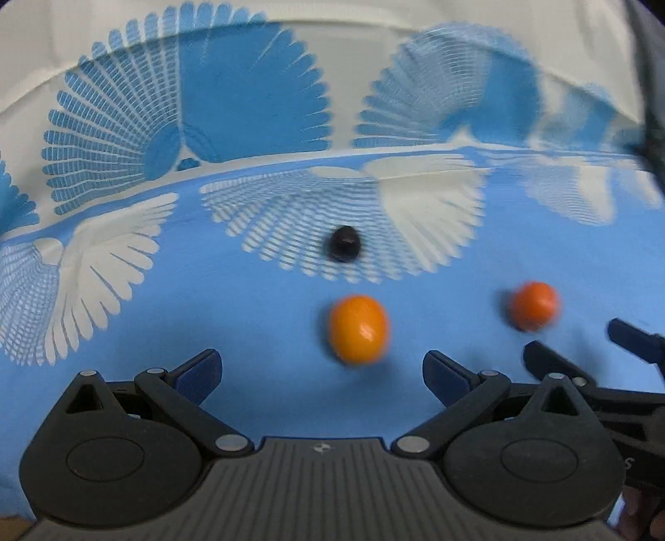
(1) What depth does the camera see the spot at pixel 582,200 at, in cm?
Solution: Maybe 28.0 cm.
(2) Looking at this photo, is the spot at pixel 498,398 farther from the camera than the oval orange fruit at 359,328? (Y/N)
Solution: N
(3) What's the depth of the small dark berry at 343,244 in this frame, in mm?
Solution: Roughly 209 mm.
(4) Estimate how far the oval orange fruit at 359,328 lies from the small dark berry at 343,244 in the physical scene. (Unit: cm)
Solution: Estimated: 6.7 cm.
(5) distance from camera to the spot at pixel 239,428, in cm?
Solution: Estimated at 15.7 cm.
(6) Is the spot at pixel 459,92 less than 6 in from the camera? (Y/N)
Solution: N
